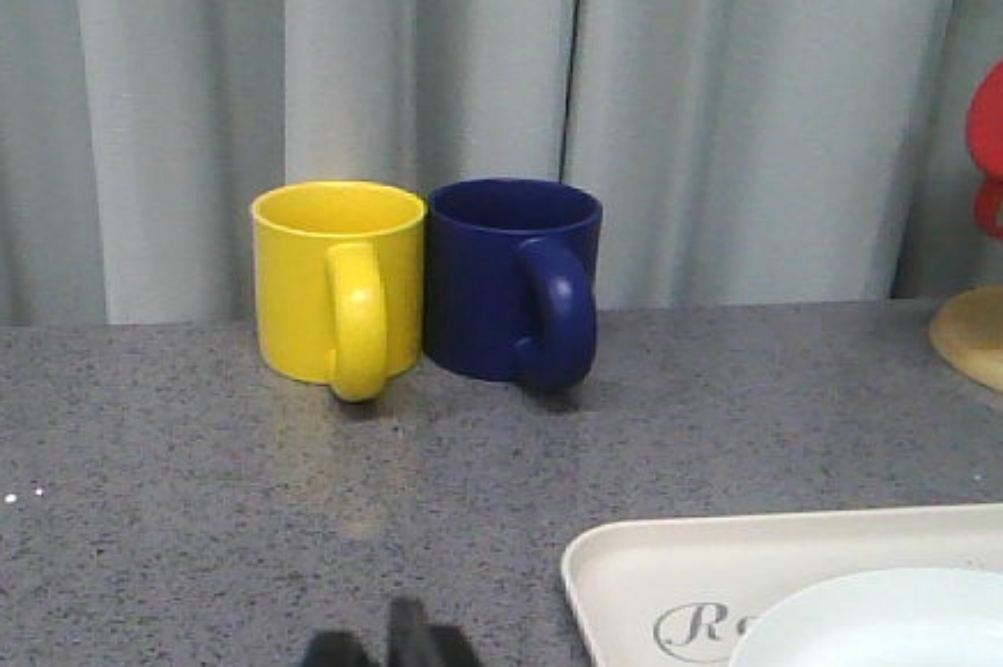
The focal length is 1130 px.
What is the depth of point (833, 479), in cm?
49.6
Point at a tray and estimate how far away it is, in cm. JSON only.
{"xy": [663, 589], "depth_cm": 42.3}
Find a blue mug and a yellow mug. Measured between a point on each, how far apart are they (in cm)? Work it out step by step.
Blue mug: pixel (509, 242), depth: about 53.7 cm
Yellow mug: pixel (337, 244), depth: about 53.2 cm
Difference in the image plane: about 8.2 cm
Depth difference = 53.7 - 53.2 = 0.5 cm
Total distance = sqrt(difference in the image plane^2 + depth difference^2) = sqrt(8.2^2 + 0.5^2) = 8.2 cm
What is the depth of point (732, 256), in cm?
66.2
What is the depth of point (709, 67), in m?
0.609
